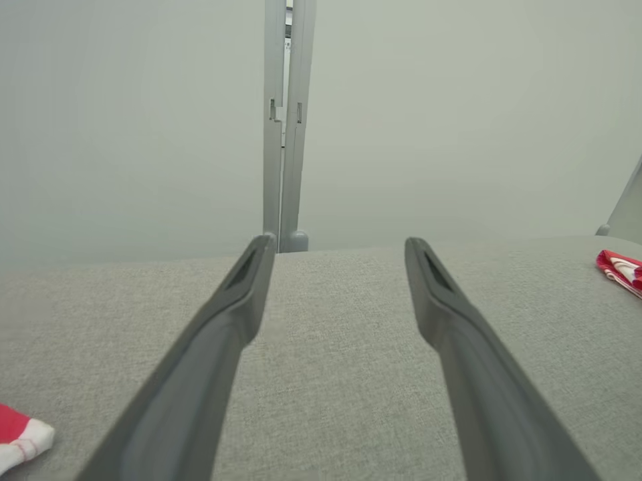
Pixel (245, 74) vs pixel (238, 196), which is nearer the lens? Answer in a sentence.
Weighing pixel (245, 74) against pixel (238, 196) for camera distance, the nearer is pixel (245, 74).
Find the depth of the grey metal post seen at (281, 134). Measure in cm. Answer in a sentence.
By my estimate, the grey metal post seen at (281, 134) is 61.2 cm from the camera.
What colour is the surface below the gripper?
The surface is grey.
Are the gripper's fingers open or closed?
The gripper's fingers are open.
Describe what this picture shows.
Two dark grey gripper fingers reach over a grey fabric-like surface, with red and white cloth-like items partly in view at the left and right edges and pale panels with metal framing behind.
